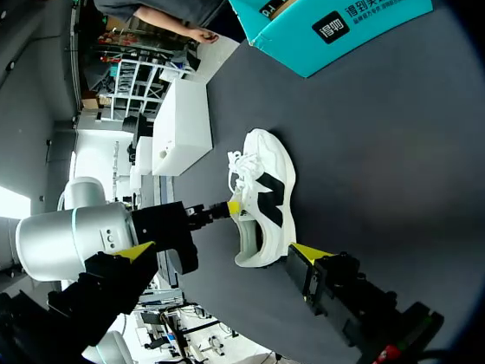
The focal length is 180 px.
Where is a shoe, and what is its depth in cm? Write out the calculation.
Pixel: (264, 169)
Edge pixels: (231, 198), (289, 197)
Size in pixels = √((289 − 231)² + (198 − 197)²) = 58 px
Physical size ≈ 11.6 cm
Distance from the camera = focal length × physical size / size in pixels = 180 × 11.6 / 58 = 36.0 cm
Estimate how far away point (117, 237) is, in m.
0.188
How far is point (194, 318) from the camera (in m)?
2.899
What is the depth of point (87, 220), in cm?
17.6
